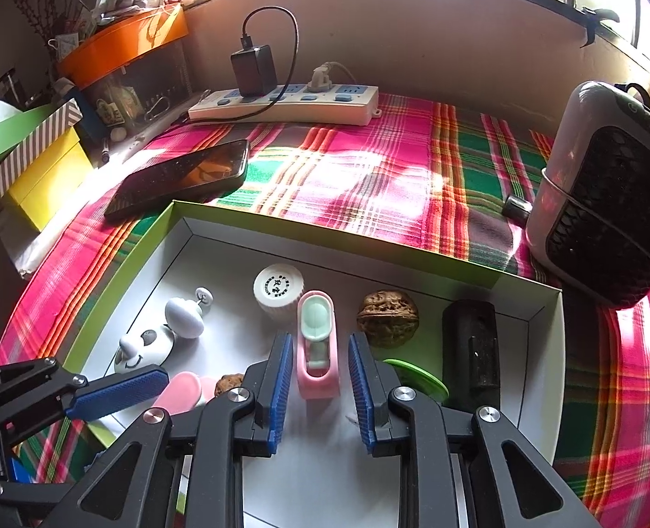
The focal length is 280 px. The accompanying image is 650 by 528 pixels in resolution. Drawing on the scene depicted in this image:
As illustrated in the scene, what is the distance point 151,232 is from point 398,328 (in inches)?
6.16

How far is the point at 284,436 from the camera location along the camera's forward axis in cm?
11.4

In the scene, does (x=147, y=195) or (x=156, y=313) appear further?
(x=147, y=195)

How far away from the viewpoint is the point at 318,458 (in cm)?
10.7

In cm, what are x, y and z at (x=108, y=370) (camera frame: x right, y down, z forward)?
(-13.9, 6.8, 13.3)

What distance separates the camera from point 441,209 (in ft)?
0.633

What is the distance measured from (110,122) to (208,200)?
40.5 cm

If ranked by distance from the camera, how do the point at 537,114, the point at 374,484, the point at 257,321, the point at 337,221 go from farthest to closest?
1. the point at 537,114
2. the point at 337,221
3. the point at 257,321
4. the point at 374,484

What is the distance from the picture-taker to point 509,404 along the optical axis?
0.108 metres

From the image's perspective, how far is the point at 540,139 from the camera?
26.9 cm

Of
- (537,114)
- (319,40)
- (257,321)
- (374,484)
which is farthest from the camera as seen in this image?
(319,40)

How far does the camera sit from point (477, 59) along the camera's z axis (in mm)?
281

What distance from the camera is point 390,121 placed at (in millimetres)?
285

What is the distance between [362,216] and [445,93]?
31.3 cm

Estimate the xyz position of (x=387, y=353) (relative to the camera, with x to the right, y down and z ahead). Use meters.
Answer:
(0.031, 0.044, 0.132)

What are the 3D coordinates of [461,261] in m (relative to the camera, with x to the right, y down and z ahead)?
(0.064, -0.002, 0.121)

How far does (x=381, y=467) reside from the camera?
0.102 metres

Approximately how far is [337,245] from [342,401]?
78 millimetres

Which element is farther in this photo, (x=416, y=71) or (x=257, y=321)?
(x=416, y=71)

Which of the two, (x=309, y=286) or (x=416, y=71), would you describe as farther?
(x=416, y=71)

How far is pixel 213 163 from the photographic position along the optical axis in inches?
9.50

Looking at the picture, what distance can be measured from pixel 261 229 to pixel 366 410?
11.8cm

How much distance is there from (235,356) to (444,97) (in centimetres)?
43.4
